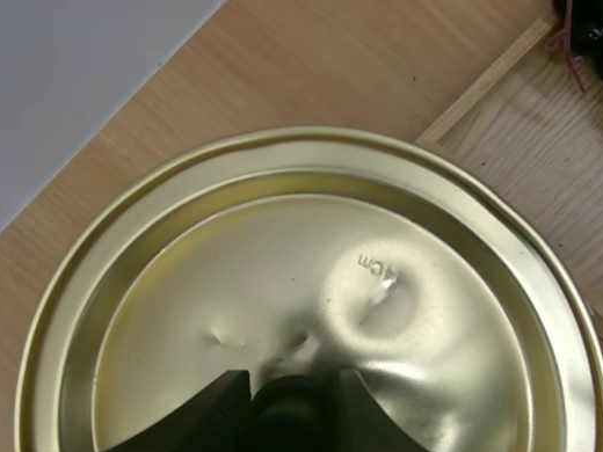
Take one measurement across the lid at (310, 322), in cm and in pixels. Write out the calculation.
True size ~ 15.7 cm
Opposite edges: (50, 287), (601, 362)
Apparent size = sqrt((601 - 50)**2 + (362 - 287)**2) = 556 px
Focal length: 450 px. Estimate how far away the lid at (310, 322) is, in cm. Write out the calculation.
Depth = focal length * true size / apparent size = 450 * 15.7 / 556 = 12.7 cm
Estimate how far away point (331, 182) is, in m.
0.13
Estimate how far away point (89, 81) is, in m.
0.27
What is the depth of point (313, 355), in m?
0.14
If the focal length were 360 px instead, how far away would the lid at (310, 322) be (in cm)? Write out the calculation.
Depth = focal length * true size / apparent size = 360 * 15.7 / 556 = 10.2 cm
